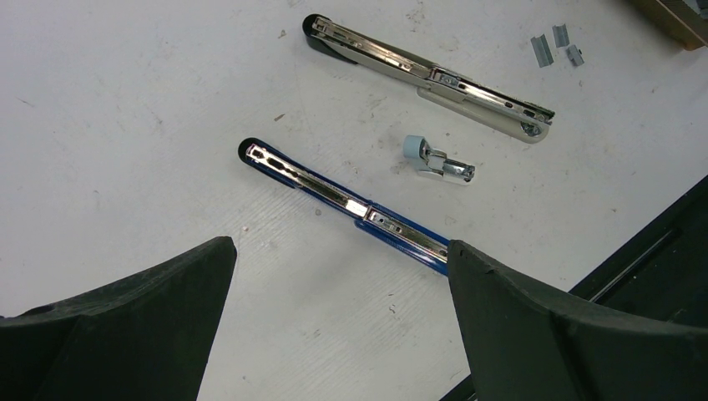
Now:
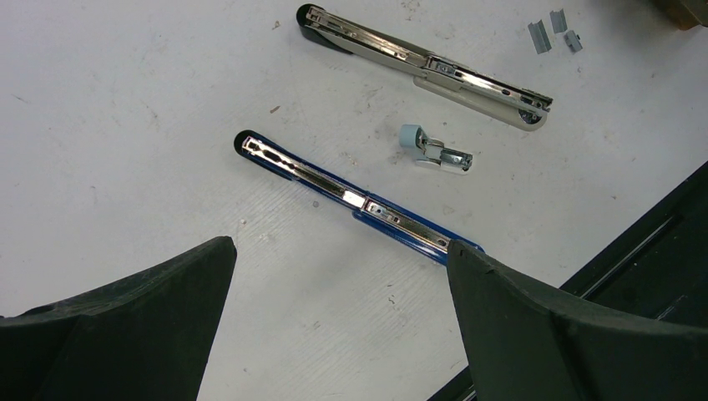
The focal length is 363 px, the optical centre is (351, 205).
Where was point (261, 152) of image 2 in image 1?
[265, 160]
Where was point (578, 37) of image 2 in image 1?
[579, 51]
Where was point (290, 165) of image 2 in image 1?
[293, 173]
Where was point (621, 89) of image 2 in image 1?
[622, 104]
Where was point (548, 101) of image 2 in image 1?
[550, 114]
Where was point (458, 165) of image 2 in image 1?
[460, 176]
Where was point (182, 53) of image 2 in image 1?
[188, 59]
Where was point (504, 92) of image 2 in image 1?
[507, 104]
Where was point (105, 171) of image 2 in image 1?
[108, 176]
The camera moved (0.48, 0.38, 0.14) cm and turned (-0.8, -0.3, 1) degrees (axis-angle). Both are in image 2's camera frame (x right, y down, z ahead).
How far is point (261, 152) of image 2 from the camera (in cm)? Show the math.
Same point in image 1: (265, 160)
Lens distortion: small
Corrected for the turn = (265, 160) rotated by (0.8, 0.3, -1) degrees = (266, 156)
Parallax in x = 266 - 261 = 5 px, too small to triangulate
Depth by eye ≈ 35.9 cm
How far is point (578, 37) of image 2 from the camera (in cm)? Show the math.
Same point in image 1: (579, 51)
Lens distortion: small
Corrected for the turn = (579, 51) rotated by (0.8, 0.3, -1) degrees = (580, 40)
Parallax in y = 40 - 37 = 3 px, too small to triangulate
Depth by eye ≈ 41.1 cm
